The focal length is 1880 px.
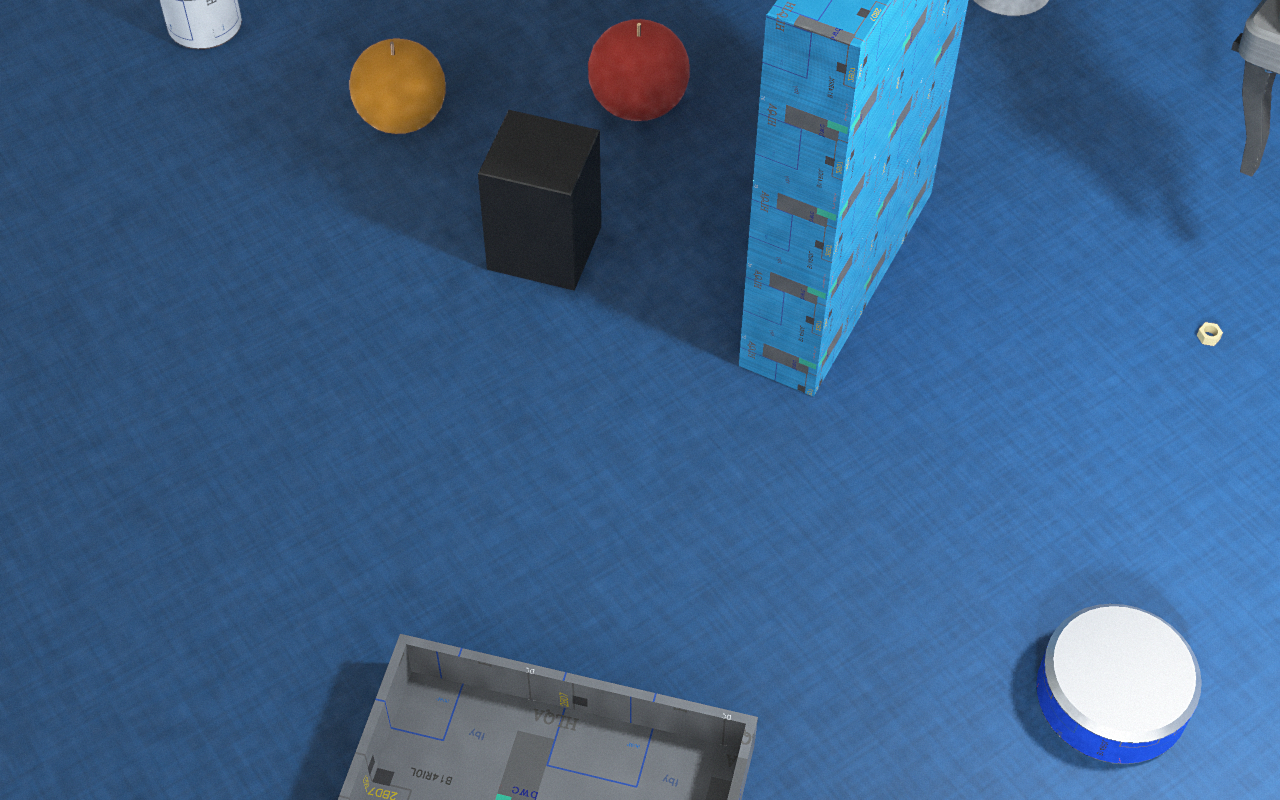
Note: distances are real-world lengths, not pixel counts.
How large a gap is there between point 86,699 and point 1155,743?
58.9 cm

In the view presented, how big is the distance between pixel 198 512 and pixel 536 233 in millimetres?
271

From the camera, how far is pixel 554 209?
1.17 m

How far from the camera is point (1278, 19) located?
3.436 feet

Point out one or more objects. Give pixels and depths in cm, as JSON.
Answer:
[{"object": "can", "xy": [1118, 683], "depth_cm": 102.2}]

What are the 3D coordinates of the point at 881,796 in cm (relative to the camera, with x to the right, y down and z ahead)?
(13.1, 21.5, 102.1)

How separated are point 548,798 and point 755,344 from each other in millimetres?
315

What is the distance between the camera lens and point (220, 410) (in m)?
1.17

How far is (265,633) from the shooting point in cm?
107.8

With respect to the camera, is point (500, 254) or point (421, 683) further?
point (500, 254)

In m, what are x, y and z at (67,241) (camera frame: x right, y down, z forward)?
(-0.380, -0.105, 1.250)

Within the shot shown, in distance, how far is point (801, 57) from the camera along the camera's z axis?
0.96 metres

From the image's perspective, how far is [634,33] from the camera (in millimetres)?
1276

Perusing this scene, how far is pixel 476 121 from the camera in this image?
4.318 ft

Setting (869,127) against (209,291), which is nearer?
(869,127)

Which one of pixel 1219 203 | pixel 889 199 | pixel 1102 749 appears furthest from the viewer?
pixel 1219 203

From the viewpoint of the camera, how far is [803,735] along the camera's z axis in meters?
1.04

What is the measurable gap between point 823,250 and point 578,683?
27.9 centimetres
